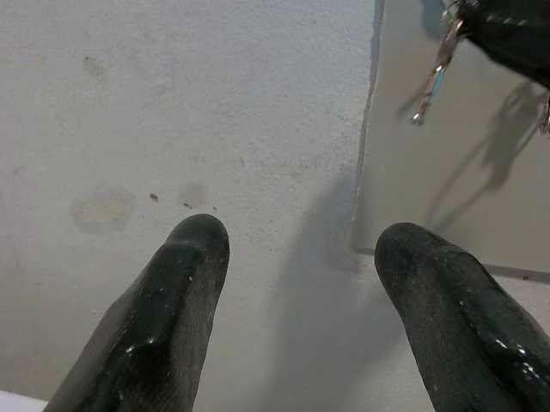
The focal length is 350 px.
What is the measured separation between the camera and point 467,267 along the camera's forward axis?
0.073 m

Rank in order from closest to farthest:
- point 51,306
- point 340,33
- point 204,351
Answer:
point 204,351, point 340,33, point 51,306

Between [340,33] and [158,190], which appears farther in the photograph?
[158,190]

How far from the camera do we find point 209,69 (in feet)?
0.915

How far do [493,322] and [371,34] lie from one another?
0.774 feet

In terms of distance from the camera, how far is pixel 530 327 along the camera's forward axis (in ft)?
0.199

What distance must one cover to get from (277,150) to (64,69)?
198 mm

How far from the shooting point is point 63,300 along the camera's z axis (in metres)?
0.409

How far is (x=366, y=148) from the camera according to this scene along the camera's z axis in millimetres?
277

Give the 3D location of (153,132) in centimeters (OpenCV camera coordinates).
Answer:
(-11.0, -6.5, 30.8)

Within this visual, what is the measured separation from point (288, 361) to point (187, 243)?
34.0 centimetres

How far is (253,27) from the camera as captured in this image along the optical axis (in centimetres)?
26.1

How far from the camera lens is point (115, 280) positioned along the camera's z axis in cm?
38.1

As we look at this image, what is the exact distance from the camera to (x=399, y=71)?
0.252 metres

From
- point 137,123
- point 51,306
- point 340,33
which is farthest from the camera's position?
point 51,306

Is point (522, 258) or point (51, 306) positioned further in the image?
point (51, 306)

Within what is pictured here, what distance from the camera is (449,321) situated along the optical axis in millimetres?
68

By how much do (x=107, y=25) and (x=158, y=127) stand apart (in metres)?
0.088

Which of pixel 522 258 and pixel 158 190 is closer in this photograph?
pixel 522 258

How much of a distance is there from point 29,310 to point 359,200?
41.5 centimetres

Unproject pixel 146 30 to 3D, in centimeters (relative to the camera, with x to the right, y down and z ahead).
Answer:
(-10.5, -14.0, 27.7)

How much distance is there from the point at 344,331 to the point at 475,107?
0.232 metres

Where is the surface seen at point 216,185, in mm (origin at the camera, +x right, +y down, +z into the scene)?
(-56, -18, 316)
